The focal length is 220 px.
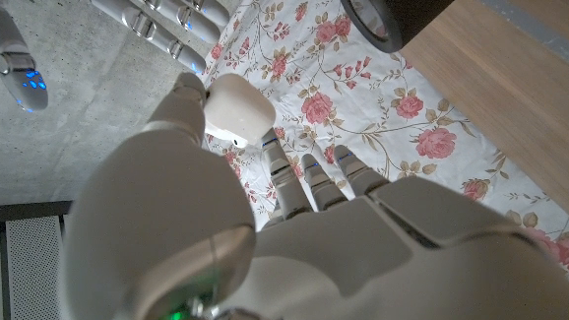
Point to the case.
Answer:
(238, 111)

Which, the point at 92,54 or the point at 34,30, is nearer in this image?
the point at 34,30

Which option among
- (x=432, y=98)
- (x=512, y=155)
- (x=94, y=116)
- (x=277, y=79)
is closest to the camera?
(x=512, y=155)

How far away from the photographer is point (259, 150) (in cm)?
67.4

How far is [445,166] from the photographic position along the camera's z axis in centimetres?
44.6

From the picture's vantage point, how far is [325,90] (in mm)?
588

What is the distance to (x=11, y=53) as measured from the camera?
131 millimetres

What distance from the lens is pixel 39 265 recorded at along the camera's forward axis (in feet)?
3.142

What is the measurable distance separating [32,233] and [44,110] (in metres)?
0.638

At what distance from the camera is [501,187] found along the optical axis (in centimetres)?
40.4

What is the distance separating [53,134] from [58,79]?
10.64 inches

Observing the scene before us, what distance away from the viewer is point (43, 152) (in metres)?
0.878

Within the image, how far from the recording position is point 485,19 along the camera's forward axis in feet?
0.777

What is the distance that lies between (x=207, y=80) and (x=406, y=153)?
2.395 feet

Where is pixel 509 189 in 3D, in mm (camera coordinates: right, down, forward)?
(383, 46, 400)

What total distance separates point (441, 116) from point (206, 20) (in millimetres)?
468

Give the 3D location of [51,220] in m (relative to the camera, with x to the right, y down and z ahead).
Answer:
(-1.219, 0.289, 1.075)

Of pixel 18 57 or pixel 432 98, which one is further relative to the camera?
pixel 432 98
